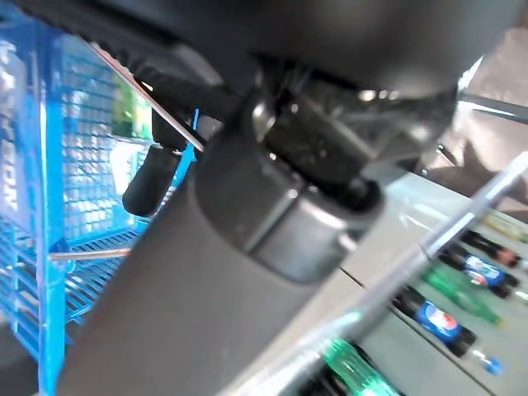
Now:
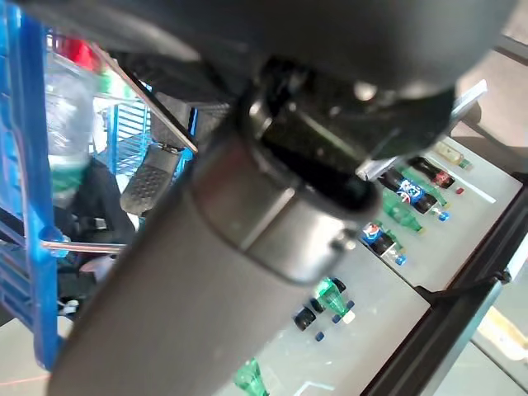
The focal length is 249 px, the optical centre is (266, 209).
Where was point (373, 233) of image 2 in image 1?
[450, 329]
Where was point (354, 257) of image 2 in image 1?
[418, 360]
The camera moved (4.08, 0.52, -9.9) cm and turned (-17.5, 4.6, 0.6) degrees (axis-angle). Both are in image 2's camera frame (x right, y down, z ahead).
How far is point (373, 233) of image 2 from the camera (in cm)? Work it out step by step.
Match in image 1: (450, 329)
Lens distortion: small
Corrected for the turn = (450, 329) rotated by (17.5, -4.6, -0.6) degrees = (408, 240)
Parallax in x = 408 - 373 = 35 px
Pixels from centre = 408 - 266 = 142 px
Depth = (focal length × move right - pixels from centre × move ahead) / parallax = (249 × 4.08 - 142 × (-9.9)) / 35 = (1015.92 - (-1405.8)) / 35 = 2421.72 / 35 = 69.2 cm
